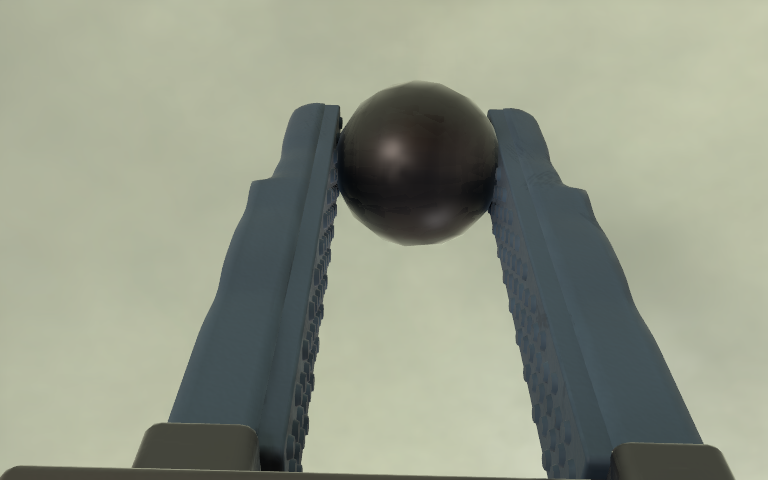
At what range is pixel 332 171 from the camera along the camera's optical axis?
13.7cm

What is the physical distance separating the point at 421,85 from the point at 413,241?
0.032m

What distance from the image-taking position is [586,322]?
0.097 metres

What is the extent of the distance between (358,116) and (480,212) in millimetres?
32

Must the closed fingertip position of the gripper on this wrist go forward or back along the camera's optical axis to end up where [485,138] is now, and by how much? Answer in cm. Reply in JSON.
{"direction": "back", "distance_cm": 2.6}

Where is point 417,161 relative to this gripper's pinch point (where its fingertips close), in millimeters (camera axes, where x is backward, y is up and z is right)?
(32, -9, 0)

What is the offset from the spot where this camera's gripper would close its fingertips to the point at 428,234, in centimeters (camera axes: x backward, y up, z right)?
(2.3, -2.3, 0.2)

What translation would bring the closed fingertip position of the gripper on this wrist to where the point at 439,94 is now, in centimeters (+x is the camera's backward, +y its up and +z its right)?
(2.6, 0.5, 0.4)

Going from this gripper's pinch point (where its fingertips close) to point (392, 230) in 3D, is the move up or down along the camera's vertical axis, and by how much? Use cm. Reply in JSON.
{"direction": "down", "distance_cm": 2.2}

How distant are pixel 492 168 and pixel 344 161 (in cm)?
3.0

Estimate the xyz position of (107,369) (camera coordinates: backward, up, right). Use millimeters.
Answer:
(-278, -51, -110)

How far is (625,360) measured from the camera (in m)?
0.091

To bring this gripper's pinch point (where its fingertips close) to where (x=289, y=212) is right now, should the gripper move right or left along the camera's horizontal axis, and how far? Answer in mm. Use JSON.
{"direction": "left", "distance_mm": 23}

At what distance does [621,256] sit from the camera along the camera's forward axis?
9.59 inches

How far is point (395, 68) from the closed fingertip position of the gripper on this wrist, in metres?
0.049

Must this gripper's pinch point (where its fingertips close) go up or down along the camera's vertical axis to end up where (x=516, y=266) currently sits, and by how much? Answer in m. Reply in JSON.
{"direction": "down", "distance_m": 0.029}

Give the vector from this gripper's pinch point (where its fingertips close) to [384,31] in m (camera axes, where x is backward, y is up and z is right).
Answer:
(-0.035, 0.036, -0.007)

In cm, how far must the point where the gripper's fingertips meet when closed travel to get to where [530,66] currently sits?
6.1

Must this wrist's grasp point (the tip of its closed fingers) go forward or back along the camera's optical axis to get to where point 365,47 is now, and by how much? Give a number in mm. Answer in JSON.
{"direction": "forward", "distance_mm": 38}

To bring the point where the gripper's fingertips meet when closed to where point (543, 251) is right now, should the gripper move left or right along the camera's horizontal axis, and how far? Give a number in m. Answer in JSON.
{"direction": "right", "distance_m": 0.019}
